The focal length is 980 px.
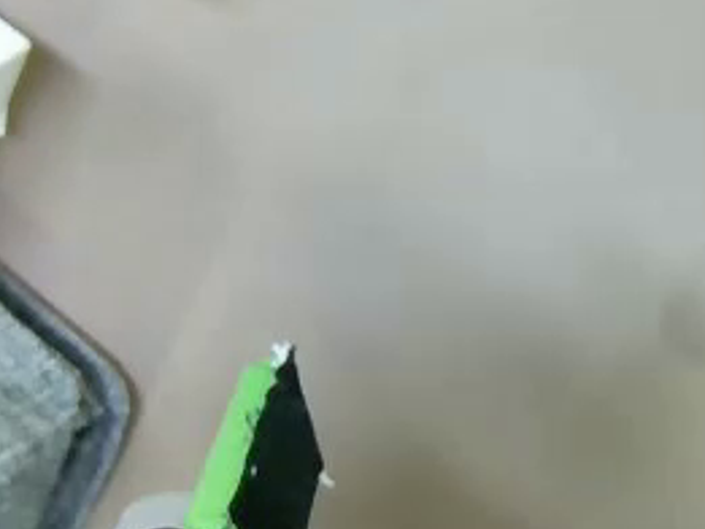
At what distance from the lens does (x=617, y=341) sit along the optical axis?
9.90 inches

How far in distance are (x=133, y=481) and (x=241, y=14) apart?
12.8 cm

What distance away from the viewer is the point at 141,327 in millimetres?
259

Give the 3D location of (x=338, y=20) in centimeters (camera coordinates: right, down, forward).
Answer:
(-0.4, -6.3, 25.3)

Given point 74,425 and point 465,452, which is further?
point 465,452

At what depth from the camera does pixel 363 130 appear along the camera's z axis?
9.98 inches

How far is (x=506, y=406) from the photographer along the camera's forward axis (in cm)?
25.4

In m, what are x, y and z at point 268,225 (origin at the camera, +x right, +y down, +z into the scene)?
(-0.022, -0.010, 0.256)

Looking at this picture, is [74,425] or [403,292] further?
[403,292]

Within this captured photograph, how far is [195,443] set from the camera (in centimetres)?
25.9

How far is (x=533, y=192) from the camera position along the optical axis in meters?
0.25

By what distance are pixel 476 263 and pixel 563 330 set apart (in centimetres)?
2.9

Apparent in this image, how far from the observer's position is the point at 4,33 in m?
0.22

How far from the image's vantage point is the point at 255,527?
0.12 meters

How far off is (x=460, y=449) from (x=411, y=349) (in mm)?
29

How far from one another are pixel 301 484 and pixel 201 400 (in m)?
0.12

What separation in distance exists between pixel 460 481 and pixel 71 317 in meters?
0.11

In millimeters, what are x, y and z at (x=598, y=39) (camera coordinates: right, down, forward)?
(64, -59, 248)

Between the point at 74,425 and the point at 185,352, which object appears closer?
the point at 74,425

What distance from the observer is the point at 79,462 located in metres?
0.25

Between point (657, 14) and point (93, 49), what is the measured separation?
15.3cm
